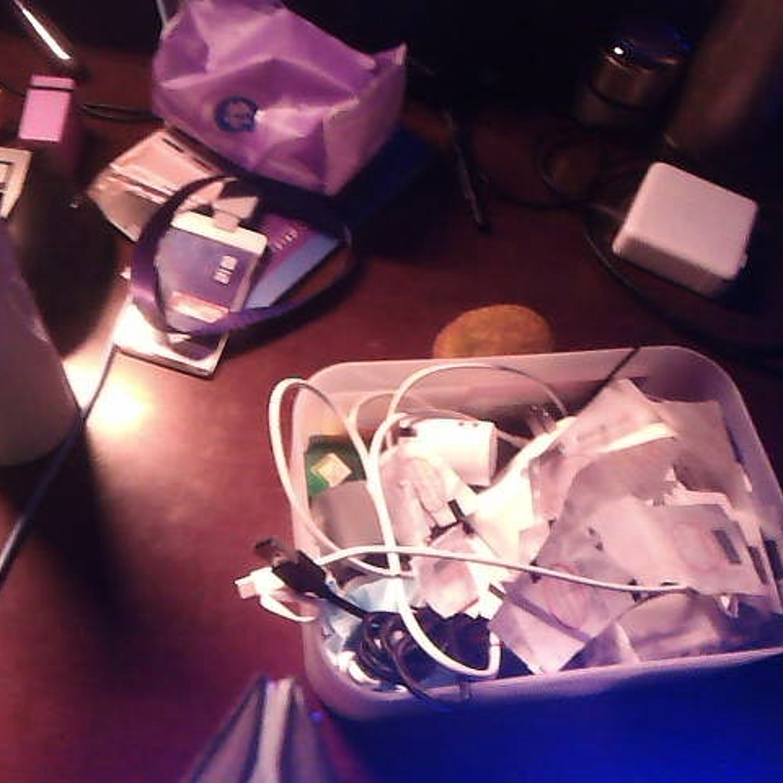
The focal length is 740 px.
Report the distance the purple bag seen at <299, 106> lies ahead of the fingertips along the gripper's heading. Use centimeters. Around 40.8 centimeters forward.
